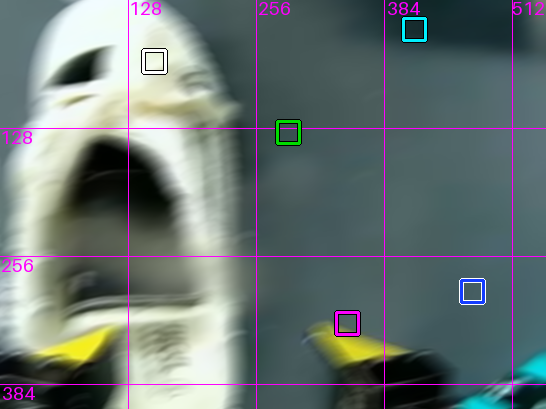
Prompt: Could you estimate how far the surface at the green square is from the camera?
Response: approx. 21.9 cm

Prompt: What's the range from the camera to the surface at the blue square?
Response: approx. 25.9 cm

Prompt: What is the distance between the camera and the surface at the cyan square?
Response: approx. 23.9 cm

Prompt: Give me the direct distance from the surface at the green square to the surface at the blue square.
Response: approx. 20.1 cm

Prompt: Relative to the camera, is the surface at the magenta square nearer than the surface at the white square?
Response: no

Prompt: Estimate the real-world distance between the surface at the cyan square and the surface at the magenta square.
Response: approx. 22.3 cm

